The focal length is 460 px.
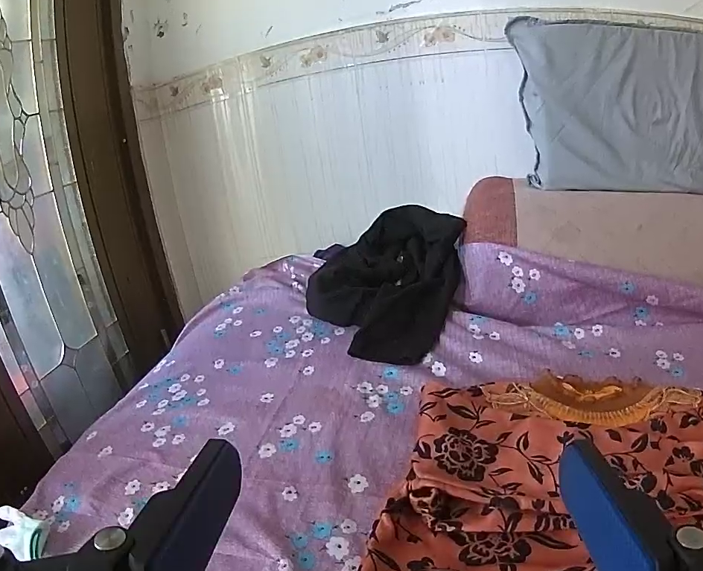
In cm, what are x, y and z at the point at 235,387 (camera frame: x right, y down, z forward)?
(-18.0, 15.4, 67.7)

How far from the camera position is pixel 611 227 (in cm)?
71.0

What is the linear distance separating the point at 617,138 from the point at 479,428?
64.7cm

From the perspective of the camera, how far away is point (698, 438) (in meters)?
0.39

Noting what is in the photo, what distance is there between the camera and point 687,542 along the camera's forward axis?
0.187 feet

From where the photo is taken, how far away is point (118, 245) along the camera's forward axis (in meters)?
1.09

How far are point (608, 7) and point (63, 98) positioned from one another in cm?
126.2

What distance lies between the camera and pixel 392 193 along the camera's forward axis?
1.08 metres

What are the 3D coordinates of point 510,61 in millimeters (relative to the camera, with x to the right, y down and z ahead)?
(334, -499, 874)

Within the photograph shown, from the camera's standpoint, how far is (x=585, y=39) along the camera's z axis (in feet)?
2.40

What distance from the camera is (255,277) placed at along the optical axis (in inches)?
40.55

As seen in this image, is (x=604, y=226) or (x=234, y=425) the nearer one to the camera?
(x=234, y=425)

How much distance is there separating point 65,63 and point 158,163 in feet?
1.38

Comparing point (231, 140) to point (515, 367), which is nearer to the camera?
point (515, 367)

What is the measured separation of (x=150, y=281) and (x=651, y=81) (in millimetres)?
1313

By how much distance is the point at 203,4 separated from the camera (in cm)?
101.4

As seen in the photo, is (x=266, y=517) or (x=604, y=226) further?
(x=604, y=226)
